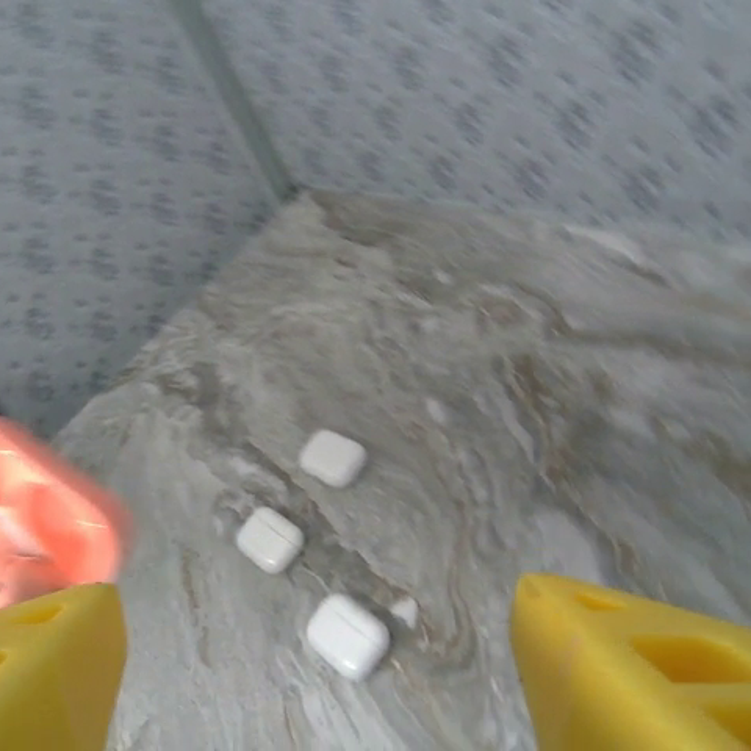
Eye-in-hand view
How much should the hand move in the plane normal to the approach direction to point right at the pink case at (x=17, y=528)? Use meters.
Left: 0.069 m / down: 0.021 m
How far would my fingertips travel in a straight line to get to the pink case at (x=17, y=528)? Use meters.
Around 0.085 m
